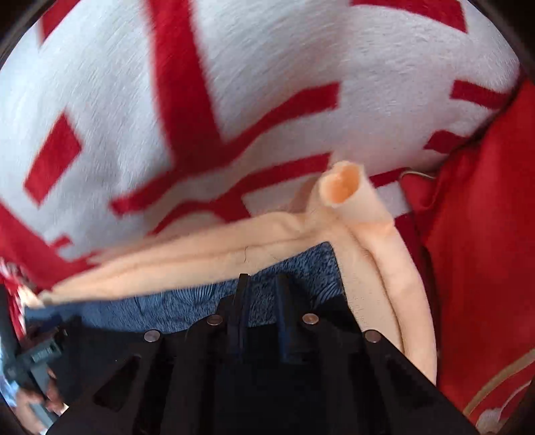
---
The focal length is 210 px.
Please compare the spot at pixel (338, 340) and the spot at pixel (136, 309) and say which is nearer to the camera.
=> the spot at pixel (338, 340)
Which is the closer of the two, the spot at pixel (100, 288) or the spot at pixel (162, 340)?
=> the spot at pixel (162, 340)
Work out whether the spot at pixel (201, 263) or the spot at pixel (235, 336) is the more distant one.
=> the spot at pixel (201, 263)
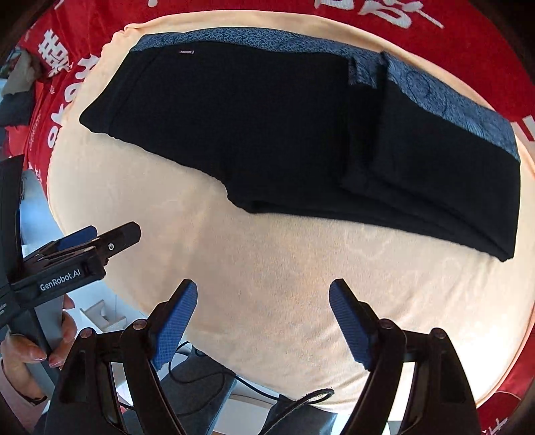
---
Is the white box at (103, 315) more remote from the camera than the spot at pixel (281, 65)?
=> yep
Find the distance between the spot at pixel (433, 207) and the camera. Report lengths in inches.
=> ~4.9 in
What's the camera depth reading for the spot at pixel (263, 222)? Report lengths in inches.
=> ~7.1 in
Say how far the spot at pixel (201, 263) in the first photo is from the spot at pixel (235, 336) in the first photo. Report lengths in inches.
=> ~2.9 in
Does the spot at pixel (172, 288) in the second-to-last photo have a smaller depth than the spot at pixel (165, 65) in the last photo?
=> yep
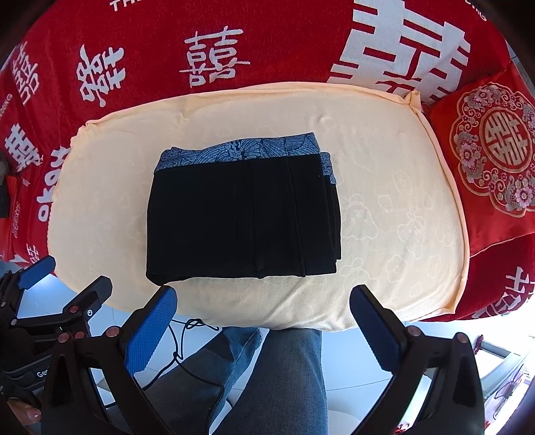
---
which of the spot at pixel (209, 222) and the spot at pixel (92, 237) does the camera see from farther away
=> the spot at pixel (92, 237)
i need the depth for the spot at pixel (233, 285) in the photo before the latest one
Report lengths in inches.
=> ~7.5 in
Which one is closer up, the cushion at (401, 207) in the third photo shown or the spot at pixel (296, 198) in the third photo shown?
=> the spot at pixel (296, 198) in the third photo shown
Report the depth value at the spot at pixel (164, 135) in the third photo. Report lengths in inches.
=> ~16.6 in
